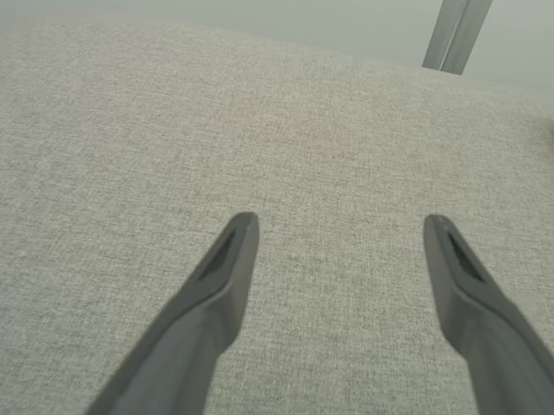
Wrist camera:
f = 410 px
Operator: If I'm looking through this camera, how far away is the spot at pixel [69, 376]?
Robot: ~16.0 cm
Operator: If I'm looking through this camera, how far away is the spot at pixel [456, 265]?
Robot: ~8.2 cm
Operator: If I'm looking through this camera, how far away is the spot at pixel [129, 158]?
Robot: ~24.5 cm
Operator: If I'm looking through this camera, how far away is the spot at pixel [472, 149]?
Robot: ~27.9 cm
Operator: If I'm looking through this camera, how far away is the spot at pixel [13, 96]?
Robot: ~28.8 cm
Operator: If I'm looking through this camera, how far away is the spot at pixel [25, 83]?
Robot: ~30.0 cm
